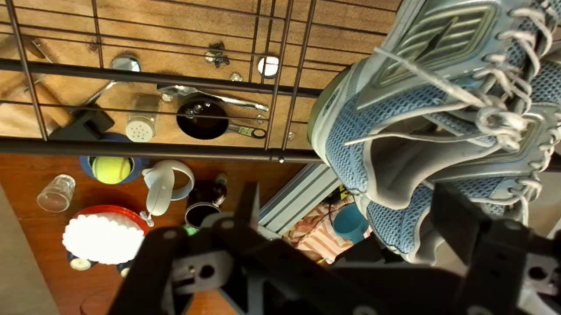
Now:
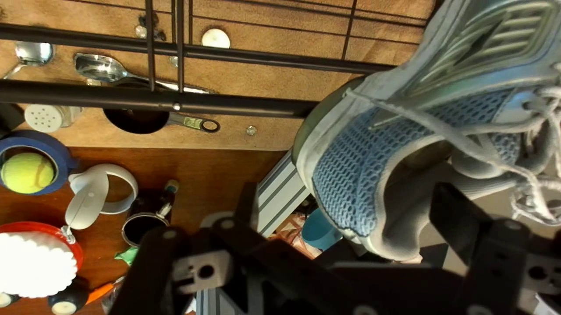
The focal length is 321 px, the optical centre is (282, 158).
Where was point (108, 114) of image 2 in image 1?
[178, 122]
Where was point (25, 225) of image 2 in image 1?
[106, 208]
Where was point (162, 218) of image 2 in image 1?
[217, 206]
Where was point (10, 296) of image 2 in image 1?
[91, 262]
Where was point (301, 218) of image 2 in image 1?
[325, 206]
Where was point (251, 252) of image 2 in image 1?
on the gripper
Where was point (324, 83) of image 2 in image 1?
hidden
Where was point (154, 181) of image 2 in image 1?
[207, 174]
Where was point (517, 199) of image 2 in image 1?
hidden
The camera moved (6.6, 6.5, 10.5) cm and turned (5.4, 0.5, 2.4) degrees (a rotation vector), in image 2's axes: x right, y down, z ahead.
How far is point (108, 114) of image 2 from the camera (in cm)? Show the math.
Match in image 1: (178, 122)
Lens distortion: small
With the camera's turn undone = (178, 122) rotated by (-5.4, -0.5, -2.4) degrees = (175, 157)
Disparity in x = 175 - 108 = 67 px
Pixels from centre = 175 - 282 = -107 px
Depth = (focal length * move right - pixels from centre * move ahead) / disparity = (321 * 6.6 - (-107) * 10.5) / 67 = (2118.6 - (-1123.5)) / 67 = 3242.1 / 67 = 48.4 cm
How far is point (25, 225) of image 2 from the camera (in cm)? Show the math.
Match in image 1: (106, 208)
Lens distortion: small
With the camera's turn undone = (106, 208) rotated by (-5.4, -0.5, -2.4) degrees = (102, 248)
Disparity in x = 102 - 25 = 77 px
Pixels from centre = 102 - 282 = -180 px
Depth = (focal length * move right - pixels from centre * move ahead) / disparity = (321 * 6.6 - (-180) * 10.5) / 77 = (2118.6 - (-1890)) / 77 = 4008.6 / 77 = 52.1 cm
